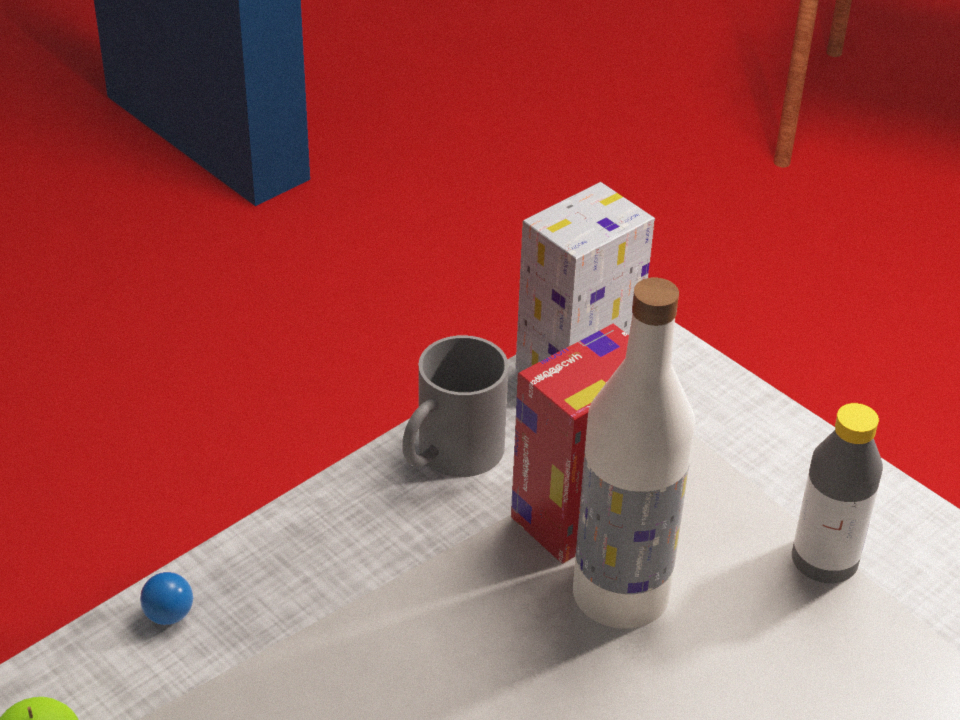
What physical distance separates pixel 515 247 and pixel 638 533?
1450 millimetres

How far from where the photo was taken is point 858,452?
1258 mm

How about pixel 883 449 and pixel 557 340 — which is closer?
pixel 557 340

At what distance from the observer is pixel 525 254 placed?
4.700ft

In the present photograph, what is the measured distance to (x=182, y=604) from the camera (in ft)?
4.18

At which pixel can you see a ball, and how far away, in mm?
[166,598], 1269 mm

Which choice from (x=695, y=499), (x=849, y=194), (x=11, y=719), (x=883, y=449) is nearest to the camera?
(x=11, y=719)

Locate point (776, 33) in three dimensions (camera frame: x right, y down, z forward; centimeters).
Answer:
(54.9, -60.5, 314.8)

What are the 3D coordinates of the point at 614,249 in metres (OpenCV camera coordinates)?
(0.111, -0.091, 1.407)

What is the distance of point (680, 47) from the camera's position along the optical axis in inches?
122.18

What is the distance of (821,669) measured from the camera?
127.4 centimetres

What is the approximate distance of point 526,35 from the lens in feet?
10.25

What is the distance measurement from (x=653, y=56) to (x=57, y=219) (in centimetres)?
110.9

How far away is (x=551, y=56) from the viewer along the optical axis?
10.073ft

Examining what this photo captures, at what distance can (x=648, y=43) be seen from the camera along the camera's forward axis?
3.11 meters

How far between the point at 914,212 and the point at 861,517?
60.79 inches

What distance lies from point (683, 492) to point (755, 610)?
0.477ft

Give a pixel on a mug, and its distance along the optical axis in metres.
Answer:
[459,418], 1.376 metres

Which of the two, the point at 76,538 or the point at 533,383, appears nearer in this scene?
the point at 533,383
